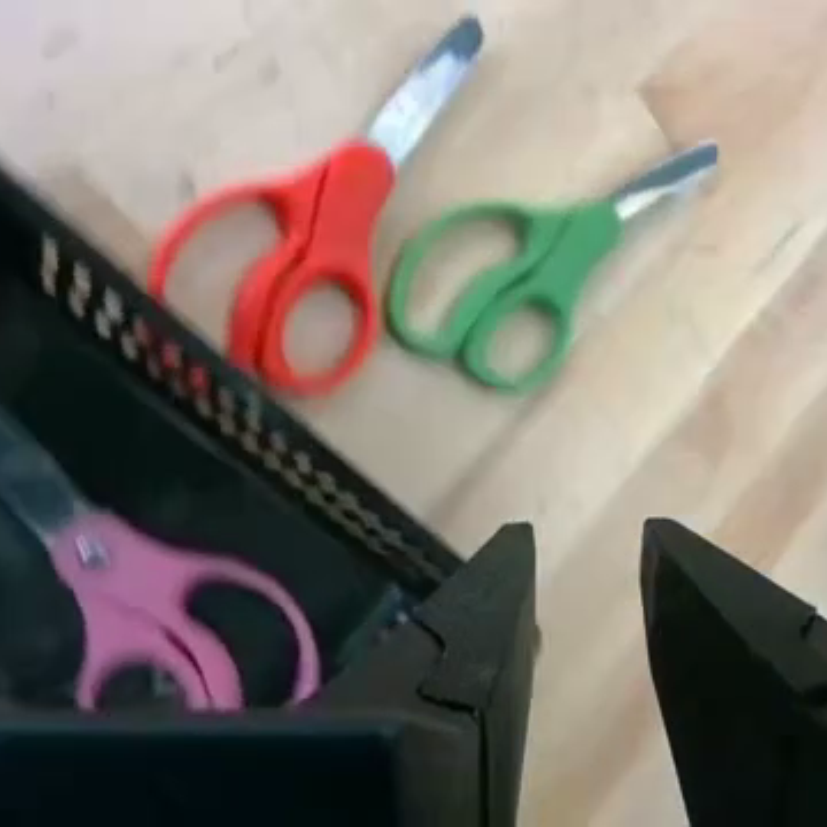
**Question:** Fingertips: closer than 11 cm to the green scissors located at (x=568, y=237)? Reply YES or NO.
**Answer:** NO

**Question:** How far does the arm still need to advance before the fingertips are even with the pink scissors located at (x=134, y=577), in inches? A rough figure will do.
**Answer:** 2 in forward.

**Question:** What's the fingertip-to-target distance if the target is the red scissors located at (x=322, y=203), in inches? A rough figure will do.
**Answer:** roughly 5 in

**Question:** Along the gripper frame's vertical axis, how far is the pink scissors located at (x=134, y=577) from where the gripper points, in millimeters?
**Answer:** The up/down offset of the pink scissors located at (x=134, y=577) from the tool axis, in gripper coordinates, is 42 mm down.

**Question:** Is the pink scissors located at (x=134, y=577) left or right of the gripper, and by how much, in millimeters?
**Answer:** 105 mm to the left to line up with the pink scissors located at (x=134, y=577).

